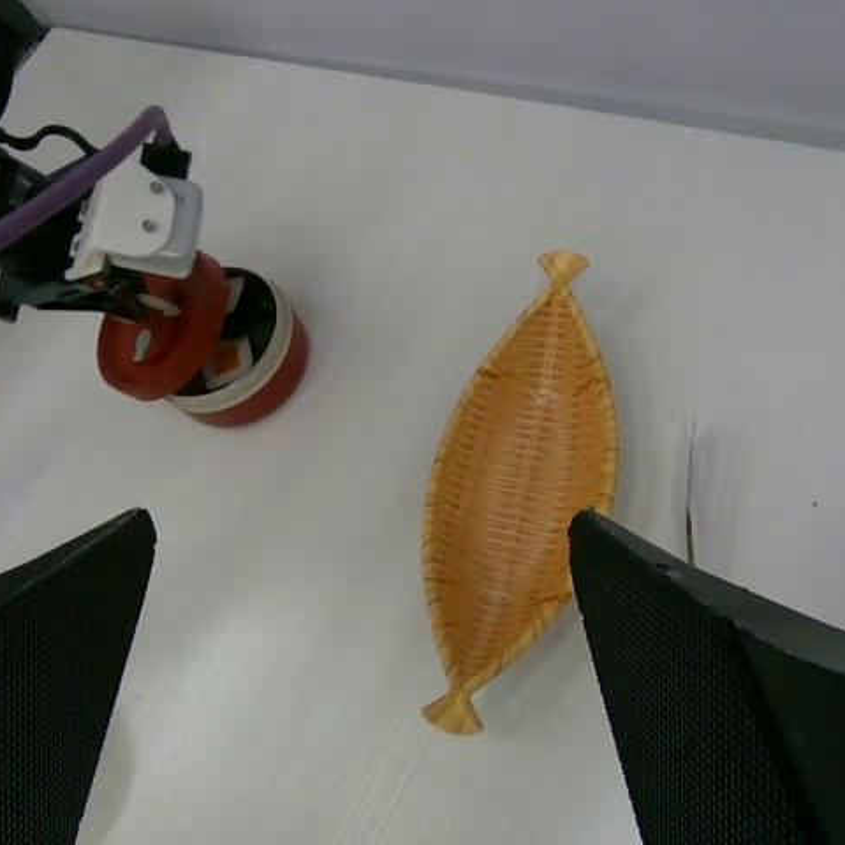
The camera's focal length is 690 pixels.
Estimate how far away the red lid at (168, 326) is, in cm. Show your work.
Real size ≈ 11.1 cm
Endpoints: (112, 387), (221, 269)
Size in the image = √((221 − 112)² + (387 − 269)²) = 161 px
Distance = focal length × real size ÷ size in the image = 690 × 11.1 ÷ 161 = 47.6 cm
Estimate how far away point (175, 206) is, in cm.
32.7
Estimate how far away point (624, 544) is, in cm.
12.4
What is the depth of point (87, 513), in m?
0.530
